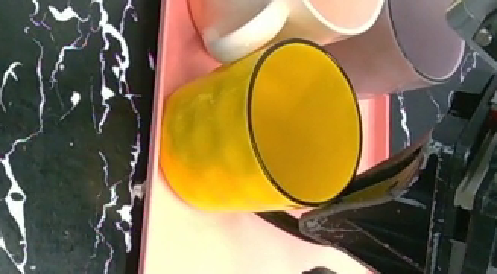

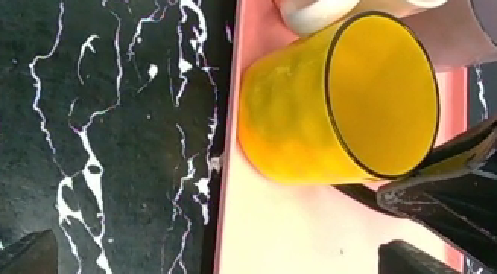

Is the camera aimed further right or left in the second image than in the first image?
Left
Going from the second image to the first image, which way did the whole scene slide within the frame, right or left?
Left
